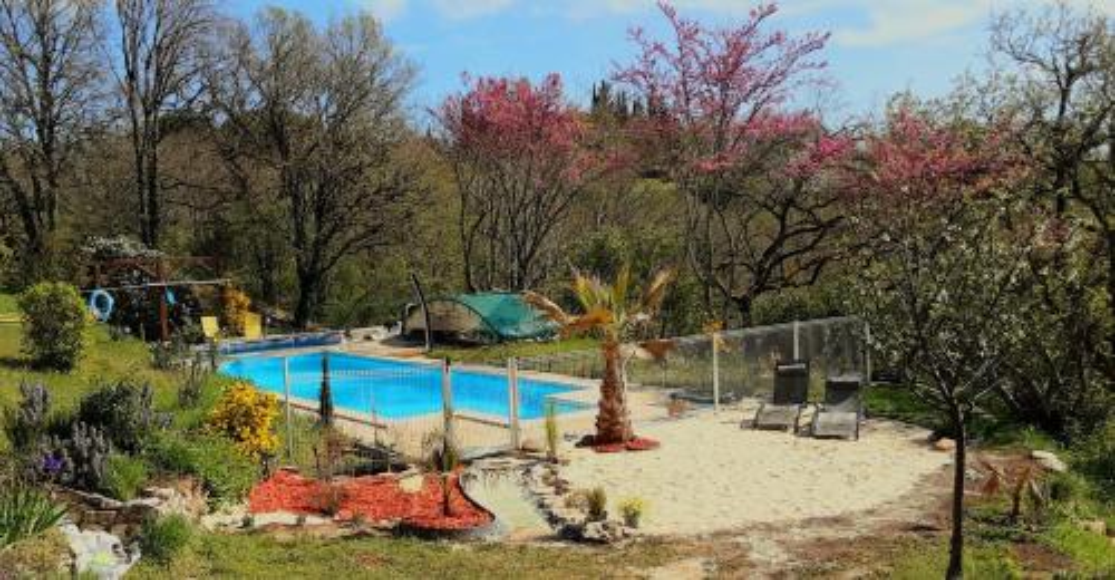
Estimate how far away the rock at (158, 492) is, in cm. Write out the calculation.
Edges: (143, 492), (178, 495)
Real span ≈ 31.4 cm
Span in the image = √((178 - 143)² + (495 - 492)²) = 35 px
Focal length ≈ 1020 px
Depth = focal length × real span / span in the image = 1020 × 31.4 / 35 = 915.1 cm
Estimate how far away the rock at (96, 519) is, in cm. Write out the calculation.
Edges: (81, 517), (116, 519)
Real span ≈ 27.3 cm
Span in the image = √((116 - 81)² + (519 - 517)²) = 35 px
Depth = focal length × real span / span in the image = 1020 × 27.3 / 35 = 795.6 cm
